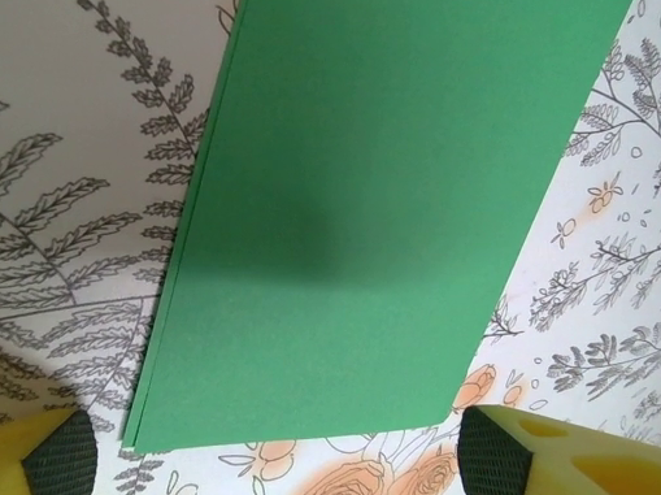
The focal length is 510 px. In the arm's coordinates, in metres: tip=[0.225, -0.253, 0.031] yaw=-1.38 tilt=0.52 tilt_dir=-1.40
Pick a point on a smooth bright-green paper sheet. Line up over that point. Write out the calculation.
Smooth bright-green paper sheet: pixel (408, 74)
Where the gripper would land: (233, 373)
Error right in the picture ≈ 0.040 m
Error up in the picture ≈ 0.058 m
Picture right, in the arm's axes = (cos(yaw), sin(yaw)) = (cos(-1.38), sin(-1.38)) = (0.190, -0.982)
Picture up, in the arm's axes = (-sin(yaw), cos(yaw)) = (0.982, 0.190)
Move = error right × picture right + error up × picture up = 0.040 × (0.190, -0.982) + 0.058 × (0.982, 0.190) = (0.065, -0.028) m
Target = tip + move = (0.225, -0.253) + (0.065, -0.028) = (0.290, -0.281) m
Length of the move = √(0.065² + (-0.028)²) = 0.071 m
Lined up to begin with (within 0.02 m)? 0.071 ≥ 0.02, so no
